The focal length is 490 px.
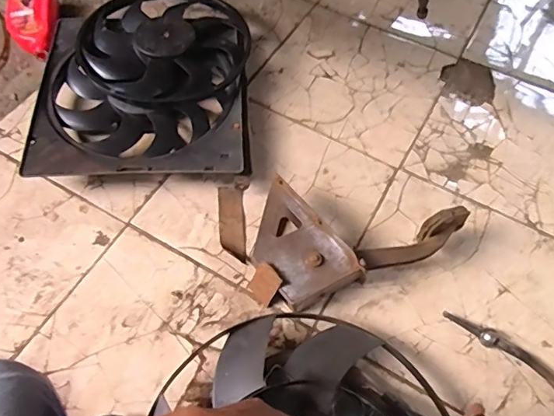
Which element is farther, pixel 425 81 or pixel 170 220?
pixel 425 81

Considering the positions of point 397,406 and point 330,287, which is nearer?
point 397,406

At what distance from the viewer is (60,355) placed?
0.772 meters

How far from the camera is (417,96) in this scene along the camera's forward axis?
3.712 ft

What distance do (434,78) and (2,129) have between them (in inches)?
38.05

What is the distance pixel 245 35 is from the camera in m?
1.085

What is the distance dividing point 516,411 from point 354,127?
24.02 inches

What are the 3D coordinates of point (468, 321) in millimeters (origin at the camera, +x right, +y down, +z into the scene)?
(320, 189, 839)

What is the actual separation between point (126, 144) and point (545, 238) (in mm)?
839

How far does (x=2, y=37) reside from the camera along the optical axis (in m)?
1.118

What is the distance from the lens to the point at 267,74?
3.730 ft

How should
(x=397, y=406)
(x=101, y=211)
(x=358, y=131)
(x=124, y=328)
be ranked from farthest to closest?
1. (x=358, y=131)
2. (x=101, y=211)
3. (x=124, y=328)
4. (x=397, y=406)

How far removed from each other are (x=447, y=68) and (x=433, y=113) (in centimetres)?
15.5

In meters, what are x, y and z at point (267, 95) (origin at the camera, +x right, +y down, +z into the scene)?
(-0.022, -0.259, 1.103)

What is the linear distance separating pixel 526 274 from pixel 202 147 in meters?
0.650

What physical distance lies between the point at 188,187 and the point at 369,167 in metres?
0.377

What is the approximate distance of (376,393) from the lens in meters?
0.739

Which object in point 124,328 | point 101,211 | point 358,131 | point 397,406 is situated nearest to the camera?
point 397,406

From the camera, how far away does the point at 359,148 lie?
1.051 m

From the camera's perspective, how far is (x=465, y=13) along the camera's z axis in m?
1.258

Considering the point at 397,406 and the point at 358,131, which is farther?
the point at 358,131

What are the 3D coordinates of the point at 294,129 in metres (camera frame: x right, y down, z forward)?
(0.038, -0.172, 1.056)

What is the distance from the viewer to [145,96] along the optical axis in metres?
0.973
